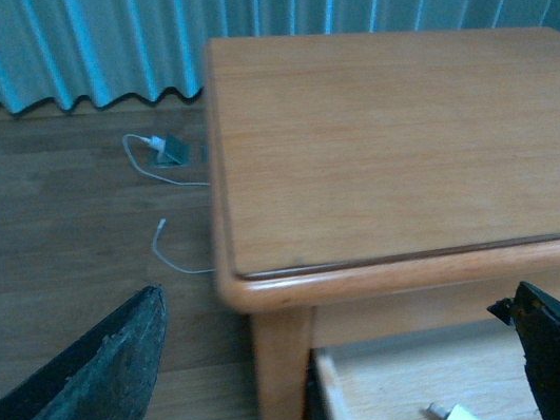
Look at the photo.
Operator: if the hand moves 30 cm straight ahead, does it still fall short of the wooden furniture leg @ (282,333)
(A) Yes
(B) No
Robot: (B)
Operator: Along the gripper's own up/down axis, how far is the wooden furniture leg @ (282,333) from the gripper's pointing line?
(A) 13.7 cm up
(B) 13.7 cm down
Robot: (B)
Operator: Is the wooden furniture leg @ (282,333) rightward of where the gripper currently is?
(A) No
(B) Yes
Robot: (A)
